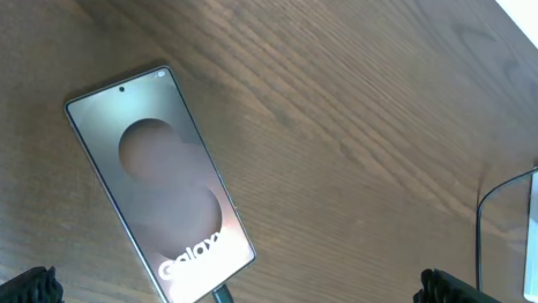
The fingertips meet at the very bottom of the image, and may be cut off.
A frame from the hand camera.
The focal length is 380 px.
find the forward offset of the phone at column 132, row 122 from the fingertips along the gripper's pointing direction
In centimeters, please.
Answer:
16.7
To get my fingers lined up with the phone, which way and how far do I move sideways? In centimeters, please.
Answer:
7.7 left
